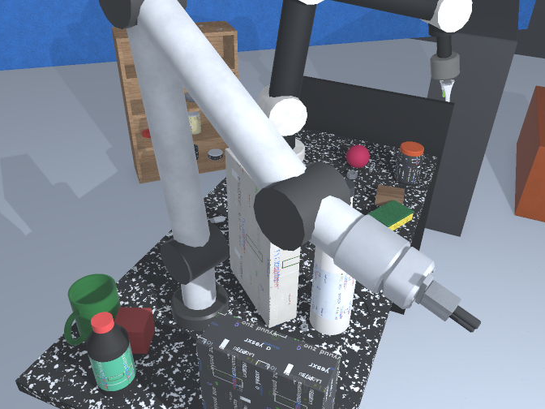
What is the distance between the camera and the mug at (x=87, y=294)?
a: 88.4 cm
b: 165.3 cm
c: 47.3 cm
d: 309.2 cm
a
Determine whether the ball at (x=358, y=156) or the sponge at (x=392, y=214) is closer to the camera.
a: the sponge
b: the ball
a
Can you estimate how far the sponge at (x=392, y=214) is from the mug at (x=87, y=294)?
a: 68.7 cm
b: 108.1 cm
a
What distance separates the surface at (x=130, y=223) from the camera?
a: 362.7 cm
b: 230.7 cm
b
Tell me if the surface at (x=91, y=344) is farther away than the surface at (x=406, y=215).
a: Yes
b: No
b
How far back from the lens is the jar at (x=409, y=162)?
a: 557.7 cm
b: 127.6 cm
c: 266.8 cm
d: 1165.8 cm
b
